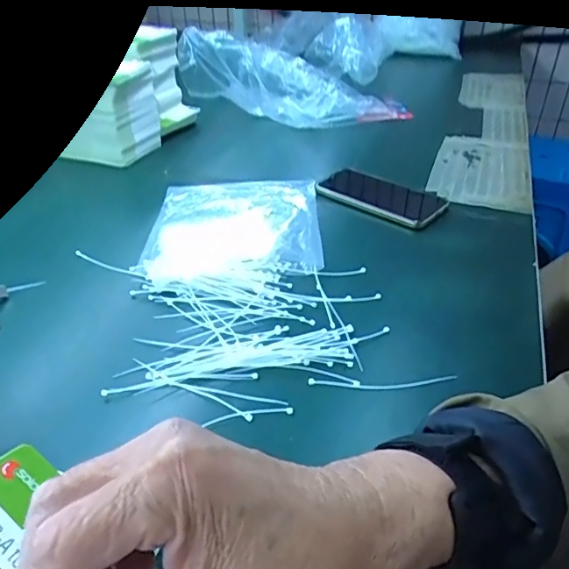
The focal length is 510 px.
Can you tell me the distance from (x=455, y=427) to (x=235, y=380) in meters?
0.20

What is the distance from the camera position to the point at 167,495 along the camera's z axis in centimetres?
16.7

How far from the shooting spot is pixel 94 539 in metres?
0.16

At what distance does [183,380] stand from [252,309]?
0.334ft

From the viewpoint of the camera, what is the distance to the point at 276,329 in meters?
0.45

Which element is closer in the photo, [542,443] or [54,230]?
[542,443]

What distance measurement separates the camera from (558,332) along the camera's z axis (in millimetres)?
1116

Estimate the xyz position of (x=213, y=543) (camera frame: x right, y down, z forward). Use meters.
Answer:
(-0.024, 0.086, 0.170)

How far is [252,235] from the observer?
1.885 feet

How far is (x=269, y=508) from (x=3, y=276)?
45.5cm

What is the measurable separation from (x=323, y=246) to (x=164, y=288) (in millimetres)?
174

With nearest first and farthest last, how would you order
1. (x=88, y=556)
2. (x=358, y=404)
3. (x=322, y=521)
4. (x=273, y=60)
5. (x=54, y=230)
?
(x=88, y=556) → (x=322, y=521) → (x=358, y=404) → (x=54, y=230) → (x=273, y=60)

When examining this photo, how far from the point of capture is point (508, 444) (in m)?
0.24

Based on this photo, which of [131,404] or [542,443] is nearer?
[542,443]

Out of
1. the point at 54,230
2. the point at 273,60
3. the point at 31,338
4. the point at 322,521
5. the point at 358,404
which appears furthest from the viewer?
the point at 273,60

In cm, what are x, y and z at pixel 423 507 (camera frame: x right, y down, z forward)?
(5.8, 9.2, 21.2)

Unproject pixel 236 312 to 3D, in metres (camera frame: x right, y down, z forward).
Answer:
(-0.045, 0.026, 0.481)

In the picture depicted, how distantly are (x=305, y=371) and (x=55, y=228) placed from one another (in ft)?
1.19

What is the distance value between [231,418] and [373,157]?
593 mm

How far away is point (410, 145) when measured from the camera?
32.42 inches

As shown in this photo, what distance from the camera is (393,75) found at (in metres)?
1.02

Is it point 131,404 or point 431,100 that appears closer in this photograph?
point 131,404

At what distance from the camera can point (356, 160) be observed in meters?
0.86
